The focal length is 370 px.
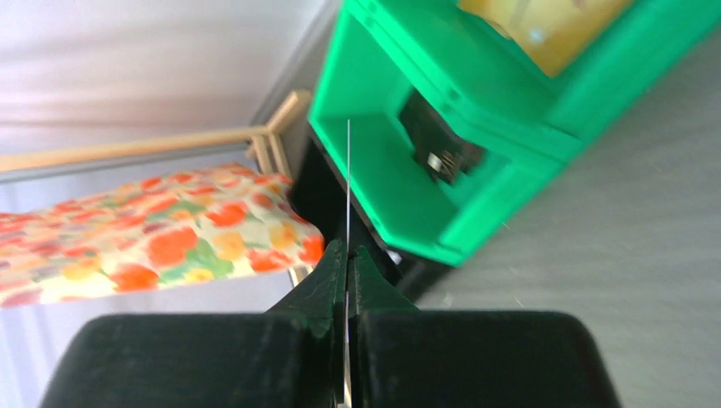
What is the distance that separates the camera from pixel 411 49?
215mm

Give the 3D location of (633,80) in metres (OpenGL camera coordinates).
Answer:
(0.132, 0.061, -0.172)

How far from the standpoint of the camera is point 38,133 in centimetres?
52.4

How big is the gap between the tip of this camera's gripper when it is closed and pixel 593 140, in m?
0.149

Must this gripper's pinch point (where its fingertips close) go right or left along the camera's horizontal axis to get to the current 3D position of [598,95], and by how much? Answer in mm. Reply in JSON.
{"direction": "right", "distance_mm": 122}

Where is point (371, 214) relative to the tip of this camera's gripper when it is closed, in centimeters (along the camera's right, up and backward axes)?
(1.5, 1.3, -13.9)

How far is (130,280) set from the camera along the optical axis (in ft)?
1.014

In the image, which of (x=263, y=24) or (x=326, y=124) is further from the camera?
(x=263, y=24)

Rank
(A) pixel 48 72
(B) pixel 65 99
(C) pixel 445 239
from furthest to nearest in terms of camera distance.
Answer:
(B) pixel 65 99
(A) pixel 48 72
(C) pixel 445 239

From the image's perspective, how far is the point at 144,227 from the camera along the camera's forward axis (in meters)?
0.355

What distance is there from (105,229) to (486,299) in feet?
1.208

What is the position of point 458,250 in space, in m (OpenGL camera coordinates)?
(0.079, -0.032, -0.282)

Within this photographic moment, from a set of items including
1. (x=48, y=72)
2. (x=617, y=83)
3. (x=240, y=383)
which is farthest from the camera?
(x=48, y=72)

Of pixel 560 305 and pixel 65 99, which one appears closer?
pixel 560 305

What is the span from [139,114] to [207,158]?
115 millimetres

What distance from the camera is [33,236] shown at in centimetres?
36.7

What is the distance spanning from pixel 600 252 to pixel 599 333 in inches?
2.20

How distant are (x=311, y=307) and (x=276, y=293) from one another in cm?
68.9

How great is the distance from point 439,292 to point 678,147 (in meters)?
0.224

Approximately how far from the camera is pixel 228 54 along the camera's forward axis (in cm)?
47.5

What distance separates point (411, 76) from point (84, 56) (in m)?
0.392

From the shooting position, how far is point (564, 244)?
244 mm

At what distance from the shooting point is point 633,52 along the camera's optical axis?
6.36 inches

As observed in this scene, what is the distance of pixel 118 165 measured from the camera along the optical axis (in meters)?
0.546

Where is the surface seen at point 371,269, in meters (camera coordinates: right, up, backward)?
(0.005, -0.019, -0.112)

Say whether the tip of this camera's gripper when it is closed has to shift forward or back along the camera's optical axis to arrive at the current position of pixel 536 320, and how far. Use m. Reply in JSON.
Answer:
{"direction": "back", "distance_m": 0.115}

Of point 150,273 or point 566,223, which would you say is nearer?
point 566,223
